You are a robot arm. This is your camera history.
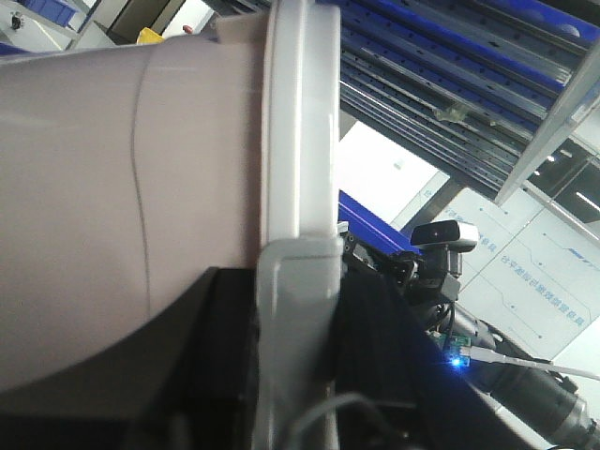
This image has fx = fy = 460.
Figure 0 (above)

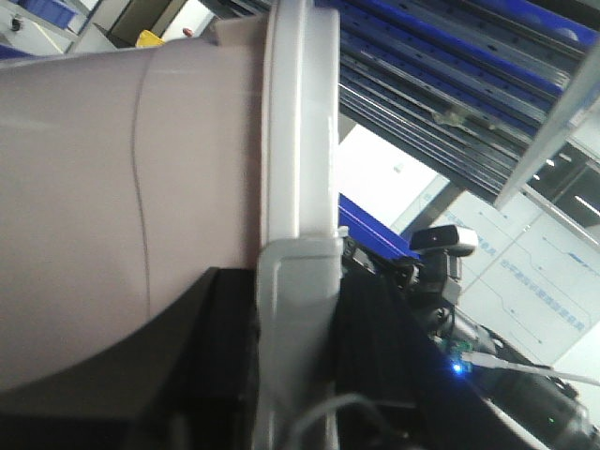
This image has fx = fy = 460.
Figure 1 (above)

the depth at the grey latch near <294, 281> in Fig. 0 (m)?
roughly 0.096 meters
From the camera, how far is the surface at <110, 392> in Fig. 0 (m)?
roughly 0.063 meters
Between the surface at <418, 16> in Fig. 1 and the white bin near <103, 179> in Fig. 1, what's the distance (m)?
roughly 0.512 meters
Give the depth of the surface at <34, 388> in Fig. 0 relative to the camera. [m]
roughly 0.062 meters
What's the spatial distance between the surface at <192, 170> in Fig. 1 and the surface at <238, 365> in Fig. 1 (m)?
roughly 0.048 meters
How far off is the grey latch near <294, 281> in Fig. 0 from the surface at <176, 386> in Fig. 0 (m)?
roughly 0.034 meters
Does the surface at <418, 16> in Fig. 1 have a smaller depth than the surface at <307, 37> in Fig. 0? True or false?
false
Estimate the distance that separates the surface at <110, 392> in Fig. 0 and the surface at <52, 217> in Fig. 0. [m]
roughly 0.061 meters
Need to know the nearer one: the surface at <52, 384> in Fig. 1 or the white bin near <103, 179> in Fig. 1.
the surface at <52, 384> in Fig. 1
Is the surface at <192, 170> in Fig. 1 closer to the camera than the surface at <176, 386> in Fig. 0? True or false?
false
